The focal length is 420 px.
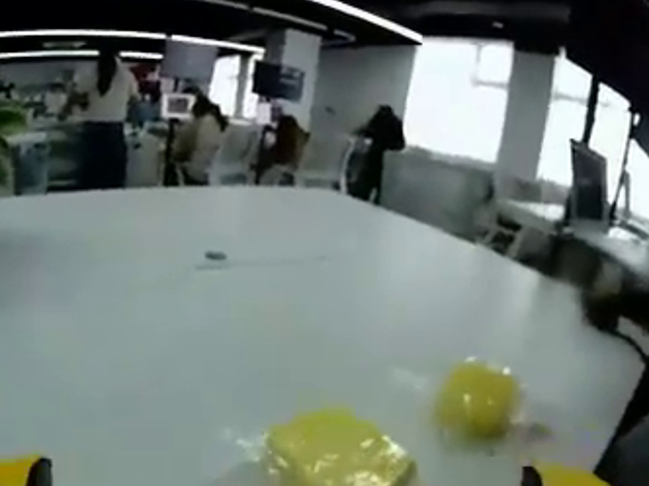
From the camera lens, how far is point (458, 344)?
508 millimetres

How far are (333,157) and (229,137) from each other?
0.812 meters

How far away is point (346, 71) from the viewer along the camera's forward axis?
609.0cm

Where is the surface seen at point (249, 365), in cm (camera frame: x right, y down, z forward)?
(-7.4, 12.2, 39.3)

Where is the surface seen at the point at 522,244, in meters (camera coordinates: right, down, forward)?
(1.125, -0.003, 2.155)

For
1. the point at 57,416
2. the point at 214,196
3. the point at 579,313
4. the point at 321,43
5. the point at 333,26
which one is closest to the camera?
the point at 57,416

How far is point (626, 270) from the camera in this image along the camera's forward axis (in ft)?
2.545

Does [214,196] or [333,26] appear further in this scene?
[333,26]

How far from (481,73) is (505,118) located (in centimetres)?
67.0

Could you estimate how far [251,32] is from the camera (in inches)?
241.14

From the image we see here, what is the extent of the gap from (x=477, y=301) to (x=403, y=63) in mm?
5479

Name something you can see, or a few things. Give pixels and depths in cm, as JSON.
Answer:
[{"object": "round block", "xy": [477, 397], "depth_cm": 33.0}, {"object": "square block", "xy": [339, 469], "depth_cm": 23.3}, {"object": "white table", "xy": [90, 350], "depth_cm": 35.4}]

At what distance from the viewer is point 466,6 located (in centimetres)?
373.8

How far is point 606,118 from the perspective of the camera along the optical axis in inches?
134.94

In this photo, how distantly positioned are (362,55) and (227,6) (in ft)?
7.031

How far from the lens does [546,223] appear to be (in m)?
1.988

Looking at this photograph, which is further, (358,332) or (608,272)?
(608,272)

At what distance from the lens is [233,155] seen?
2.751 meters
